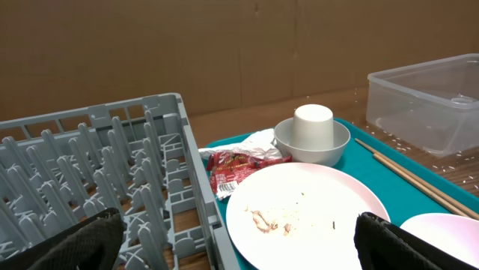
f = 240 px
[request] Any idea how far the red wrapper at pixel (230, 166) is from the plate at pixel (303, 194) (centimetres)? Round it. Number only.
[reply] 11
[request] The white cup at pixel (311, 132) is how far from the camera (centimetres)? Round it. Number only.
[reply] 36
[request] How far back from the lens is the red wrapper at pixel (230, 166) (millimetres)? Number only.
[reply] 357
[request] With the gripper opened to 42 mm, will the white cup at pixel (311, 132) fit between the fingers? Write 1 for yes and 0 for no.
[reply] 0
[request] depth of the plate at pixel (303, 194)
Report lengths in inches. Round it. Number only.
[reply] 13
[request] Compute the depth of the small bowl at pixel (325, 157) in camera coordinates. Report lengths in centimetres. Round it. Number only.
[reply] 35
